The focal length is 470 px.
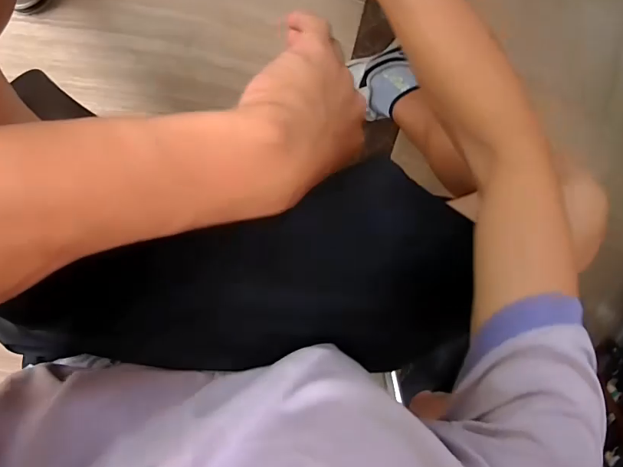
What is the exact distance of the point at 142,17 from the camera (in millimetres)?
564

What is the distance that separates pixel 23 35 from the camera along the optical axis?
0.496 m

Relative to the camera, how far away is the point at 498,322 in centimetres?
27.4

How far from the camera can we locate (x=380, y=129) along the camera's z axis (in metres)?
0.720
